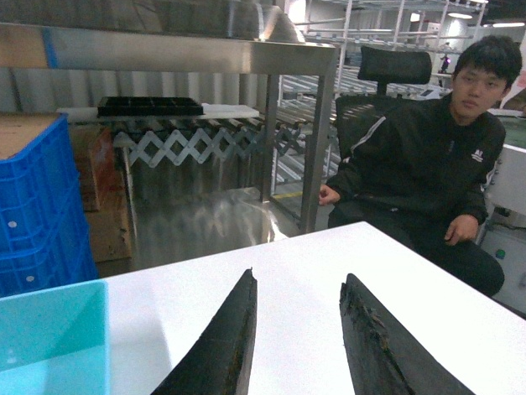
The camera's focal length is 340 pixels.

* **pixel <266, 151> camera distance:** 146.5 centimeters
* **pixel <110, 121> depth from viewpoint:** 152.6 centimeters
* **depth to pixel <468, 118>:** 120.0 centimeters
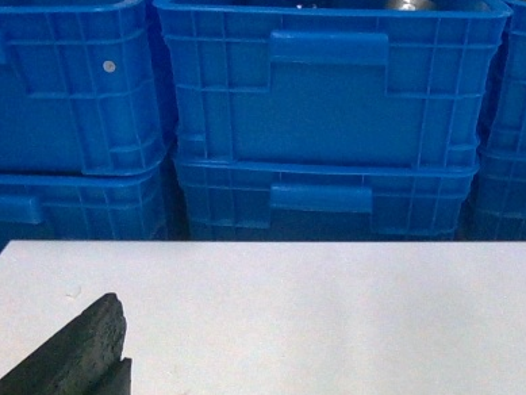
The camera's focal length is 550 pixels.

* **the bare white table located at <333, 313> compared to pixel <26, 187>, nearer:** the bare white table located at <333, 313>
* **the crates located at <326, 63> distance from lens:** 46.7 centimeters
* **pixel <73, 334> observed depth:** 8.8 centimeters
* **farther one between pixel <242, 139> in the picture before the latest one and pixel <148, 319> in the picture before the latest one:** pixel <242, 139> in the picture before the latest one
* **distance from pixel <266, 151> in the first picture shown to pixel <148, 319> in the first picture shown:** 105.5 centimeters
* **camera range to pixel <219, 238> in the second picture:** 61.1 centimeters
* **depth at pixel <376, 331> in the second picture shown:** 42.8 centimeters
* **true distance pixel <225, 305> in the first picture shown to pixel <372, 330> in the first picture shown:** 3.5 centimeters
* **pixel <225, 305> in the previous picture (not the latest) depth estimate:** 8.3 centimeters
